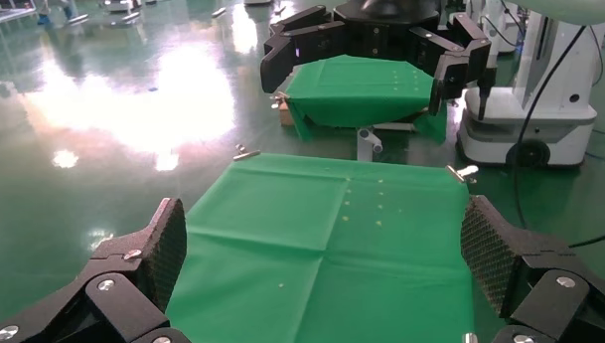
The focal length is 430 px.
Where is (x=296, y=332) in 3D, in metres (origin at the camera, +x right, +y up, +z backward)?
(-0.010, -0.248, -0.656)

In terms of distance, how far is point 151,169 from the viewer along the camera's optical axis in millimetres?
2352

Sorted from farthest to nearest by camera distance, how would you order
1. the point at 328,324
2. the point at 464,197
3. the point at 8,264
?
1. the point at 8,264
2. the point at 464,197
3. the point at 328,324

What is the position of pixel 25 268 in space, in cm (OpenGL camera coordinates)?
(-112.4, -39.5, -170.4)

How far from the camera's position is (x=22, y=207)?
2.059 metres

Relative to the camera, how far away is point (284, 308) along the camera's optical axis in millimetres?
697

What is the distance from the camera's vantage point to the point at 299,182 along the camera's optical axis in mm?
1011

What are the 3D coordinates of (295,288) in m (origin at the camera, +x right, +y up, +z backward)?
(-0.012, -0.201, -0.733)

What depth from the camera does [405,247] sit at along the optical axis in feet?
2.692

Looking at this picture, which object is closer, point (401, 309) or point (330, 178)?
point (401, 309)

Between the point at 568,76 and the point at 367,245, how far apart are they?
1569 millimetres

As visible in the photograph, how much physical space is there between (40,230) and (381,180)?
5.435ft

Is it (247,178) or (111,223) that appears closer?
(247,178)

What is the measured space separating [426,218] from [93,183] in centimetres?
190.7

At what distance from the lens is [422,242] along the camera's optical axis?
2.723 feet

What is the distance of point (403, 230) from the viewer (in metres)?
0.862

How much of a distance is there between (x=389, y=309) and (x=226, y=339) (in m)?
0.263

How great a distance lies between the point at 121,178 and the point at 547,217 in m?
2.030

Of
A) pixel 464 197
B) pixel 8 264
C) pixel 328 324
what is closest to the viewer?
pixel 328 324

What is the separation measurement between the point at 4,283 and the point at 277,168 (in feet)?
4.323

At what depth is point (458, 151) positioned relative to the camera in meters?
2.272

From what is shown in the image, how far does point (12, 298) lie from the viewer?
5.153ft
